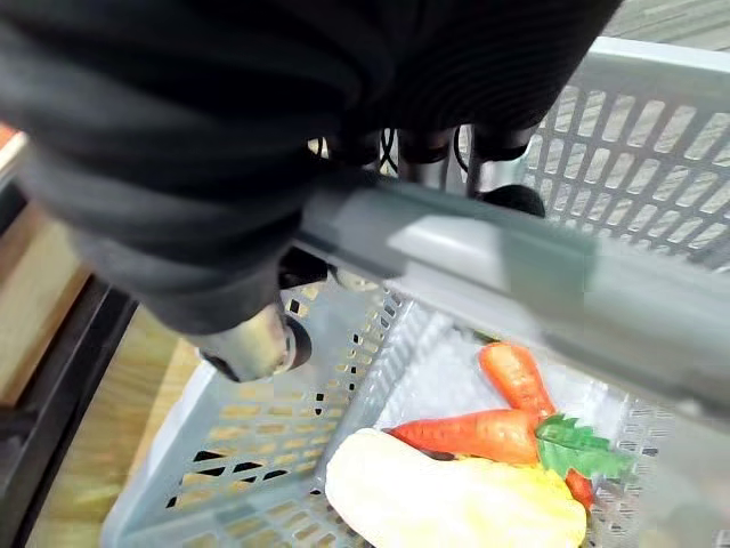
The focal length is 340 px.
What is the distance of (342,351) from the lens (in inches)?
11.26

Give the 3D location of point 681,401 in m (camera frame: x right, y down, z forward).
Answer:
(0.053, 0.018, 0.055)

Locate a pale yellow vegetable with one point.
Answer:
[456, 507]

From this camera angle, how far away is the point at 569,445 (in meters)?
0.241

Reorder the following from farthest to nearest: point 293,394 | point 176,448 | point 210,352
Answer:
point 293,394 > point 176,448 > point 210,352

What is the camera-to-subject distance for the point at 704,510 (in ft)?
0.510

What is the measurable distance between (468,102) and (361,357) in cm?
26.4

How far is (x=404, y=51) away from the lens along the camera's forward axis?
0.057 metres

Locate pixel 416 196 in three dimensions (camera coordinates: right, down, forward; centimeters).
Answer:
(1.3, -1.9, 7.2)

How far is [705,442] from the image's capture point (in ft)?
0.550

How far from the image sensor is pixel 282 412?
9.52 inches

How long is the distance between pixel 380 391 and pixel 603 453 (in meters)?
0.179

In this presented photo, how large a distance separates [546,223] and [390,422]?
0.300m

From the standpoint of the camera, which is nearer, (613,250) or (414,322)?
(613,250)

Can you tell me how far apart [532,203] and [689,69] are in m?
0.138

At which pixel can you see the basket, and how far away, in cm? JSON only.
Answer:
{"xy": [662, 150], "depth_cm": 18.7}

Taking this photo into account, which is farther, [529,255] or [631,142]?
[631,142]

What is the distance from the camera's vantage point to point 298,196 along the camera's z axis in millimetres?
62

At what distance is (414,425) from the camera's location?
0.300 m
